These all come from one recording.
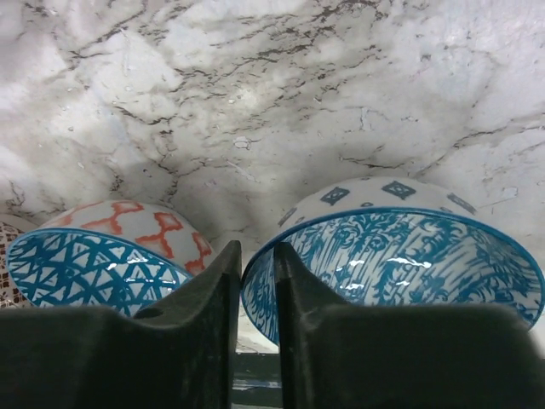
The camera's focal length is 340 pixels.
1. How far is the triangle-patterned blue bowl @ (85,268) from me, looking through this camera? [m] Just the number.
0.209
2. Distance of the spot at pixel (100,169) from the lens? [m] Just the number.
0.190
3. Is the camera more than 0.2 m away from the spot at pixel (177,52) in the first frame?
No.
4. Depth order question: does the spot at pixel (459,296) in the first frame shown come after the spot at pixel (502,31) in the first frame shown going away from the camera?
Yes.
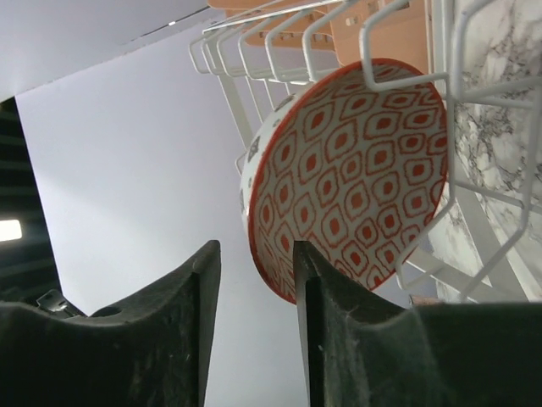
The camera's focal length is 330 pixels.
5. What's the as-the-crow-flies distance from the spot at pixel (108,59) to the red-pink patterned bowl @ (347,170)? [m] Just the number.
0.796
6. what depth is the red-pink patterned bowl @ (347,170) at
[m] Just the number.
0.181
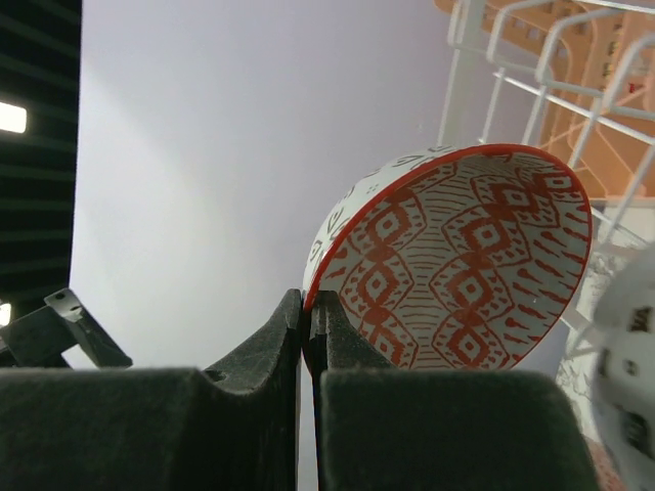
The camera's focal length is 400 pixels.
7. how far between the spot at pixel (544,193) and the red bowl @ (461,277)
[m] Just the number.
0.051
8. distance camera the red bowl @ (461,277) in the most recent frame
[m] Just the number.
0.189
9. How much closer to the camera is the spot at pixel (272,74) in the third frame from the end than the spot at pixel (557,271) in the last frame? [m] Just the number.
0.039
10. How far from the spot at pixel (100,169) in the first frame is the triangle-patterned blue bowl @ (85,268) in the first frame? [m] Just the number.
0.066
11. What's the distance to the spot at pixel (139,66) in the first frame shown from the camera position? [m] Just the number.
0.146
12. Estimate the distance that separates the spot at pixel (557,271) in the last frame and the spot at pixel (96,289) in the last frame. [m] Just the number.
0.874
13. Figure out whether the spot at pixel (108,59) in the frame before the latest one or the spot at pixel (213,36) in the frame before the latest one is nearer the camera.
spot at pixel (213,36) in the frame before the latest one
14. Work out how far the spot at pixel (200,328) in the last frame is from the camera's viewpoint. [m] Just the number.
0.758
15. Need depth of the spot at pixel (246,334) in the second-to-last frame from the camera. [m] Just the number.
0.734
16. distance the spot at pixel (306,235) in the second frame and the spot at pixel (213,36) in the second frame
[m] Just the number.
0.211
